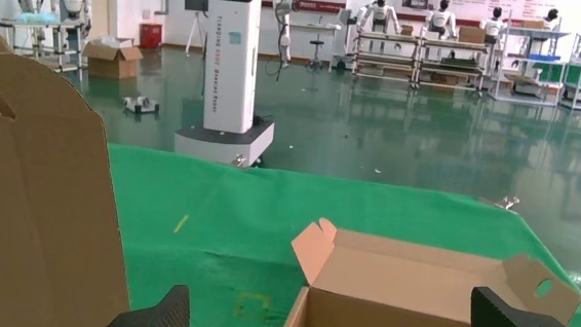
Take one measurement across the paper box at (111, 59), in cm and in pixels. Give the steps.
Real span ≈ 35.5 cm
Endpoints: (109, 77), (113, 48)
Apparent span = √((113 - 109)² + (77 - 48)²) = 29 px
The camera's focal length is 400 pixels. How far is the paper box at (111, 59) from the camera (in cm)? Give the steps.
Depth = focal length × real span / apparent span = 400 × 35.5 / 29 = 489.7 cm
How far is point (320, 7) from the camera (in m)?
6.503
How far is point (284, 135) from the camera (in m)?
3.547
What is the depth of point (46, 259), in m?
0.241
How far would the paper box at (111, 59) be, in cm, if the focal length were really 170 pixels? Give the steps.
Depth = focal length × real span / apparent span = 170 × 35.5 / 29 = 208.1 cm
